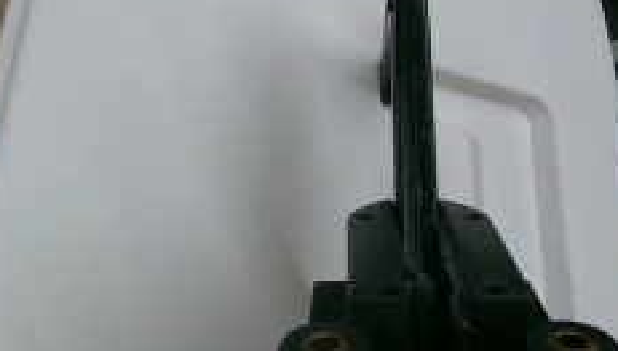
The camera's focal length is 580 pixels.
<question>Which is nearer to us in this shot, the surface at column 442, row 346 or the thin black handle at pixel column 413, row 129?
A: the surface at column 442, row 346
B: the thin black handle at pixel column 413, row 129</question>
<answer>A</answer>
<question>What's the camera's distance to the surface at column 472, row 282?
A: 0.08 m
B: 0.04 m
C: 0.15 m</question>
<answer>A</answer>
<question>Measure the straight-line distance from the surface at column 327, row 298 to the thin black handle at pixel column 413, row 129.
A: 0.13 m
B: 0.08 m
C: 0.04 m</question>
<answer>C</answer>
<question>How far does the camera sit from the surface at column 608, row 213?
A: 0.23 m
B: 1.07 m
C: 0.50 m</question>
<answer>A</answer>
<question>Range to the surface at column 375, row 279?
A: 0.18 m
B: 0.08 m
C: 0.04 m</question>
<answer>B</answer>
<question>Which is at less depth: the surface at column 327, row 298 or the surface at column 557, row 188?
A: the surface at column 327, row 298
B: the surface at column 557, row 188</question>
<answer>A</answer>
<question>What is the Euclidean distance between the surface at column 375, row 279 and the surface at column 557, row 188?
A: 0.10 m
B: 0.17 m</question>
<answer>B</answer>
